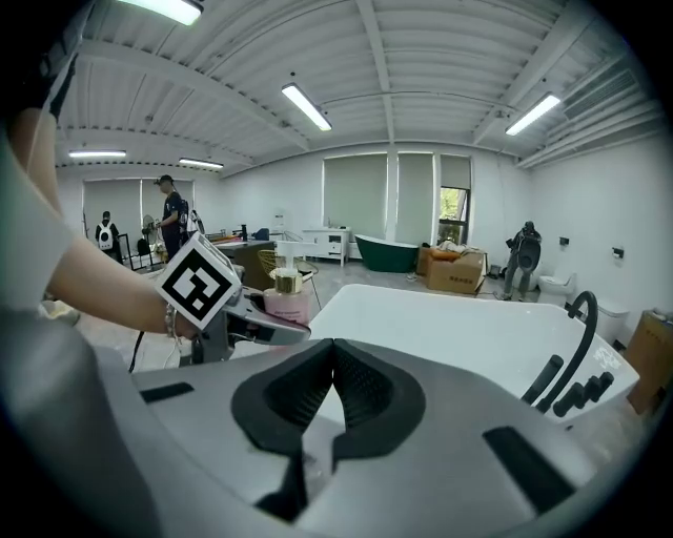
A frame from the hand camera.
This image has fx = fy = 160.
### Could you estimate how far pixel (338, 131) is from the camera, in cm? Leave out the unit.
268.0

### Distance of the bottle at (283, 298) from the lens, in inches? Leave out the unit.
7.8

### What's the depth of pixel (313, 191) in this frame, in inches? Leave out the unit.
143.2

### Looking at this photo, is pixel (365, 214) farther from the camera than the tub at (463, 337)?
yes

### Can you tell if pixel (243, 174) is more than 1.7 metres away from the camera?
yes

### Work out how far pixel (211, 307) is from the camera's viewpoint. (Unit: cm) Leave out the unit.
13.8

